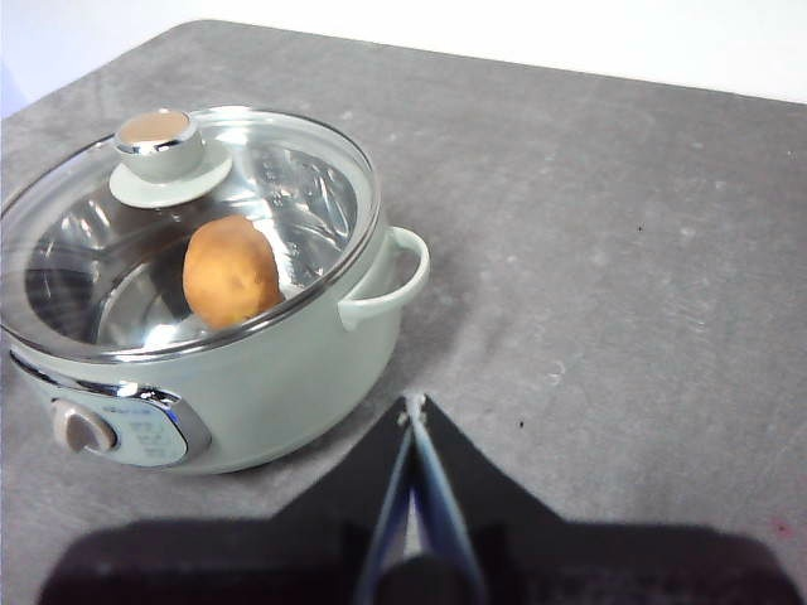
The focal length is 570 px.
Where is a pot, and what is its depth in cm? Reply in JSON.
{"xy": [141, 385], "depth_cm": 28.7}
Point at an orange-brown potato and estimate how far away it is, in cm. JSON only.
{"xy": [231, 286], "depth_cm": 36.6}
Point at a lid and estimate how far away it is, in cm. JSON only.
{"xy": [93, 293], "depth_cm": 40.4}
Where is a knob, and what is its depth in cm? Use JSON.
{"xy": [80, 429], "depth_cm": 30.3}
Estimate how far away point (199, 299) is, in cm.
37.0
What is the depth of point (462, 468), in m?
0.094
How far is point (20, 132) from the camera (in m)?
0.724
